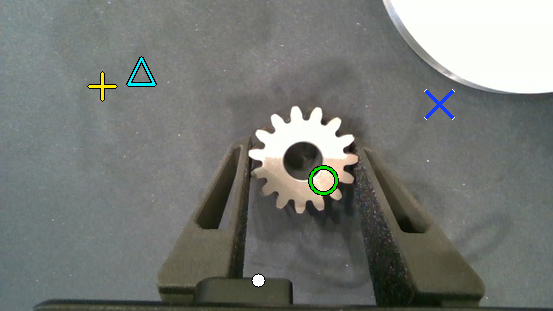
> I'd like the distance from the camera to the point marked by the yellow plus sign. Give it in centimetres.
12.8 cm
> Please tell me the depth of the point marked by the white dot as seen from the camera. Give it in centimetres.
6.2 cm
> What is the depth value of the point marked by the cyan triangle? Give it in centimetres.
12.7 cm
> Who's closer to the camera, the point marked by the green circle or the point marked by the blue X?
The point marked by the green circle
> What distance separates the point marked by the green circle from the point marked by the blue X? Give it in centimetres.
7.0 cm
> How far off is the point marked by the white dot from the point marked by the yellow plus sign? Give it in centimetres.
11.7 cm
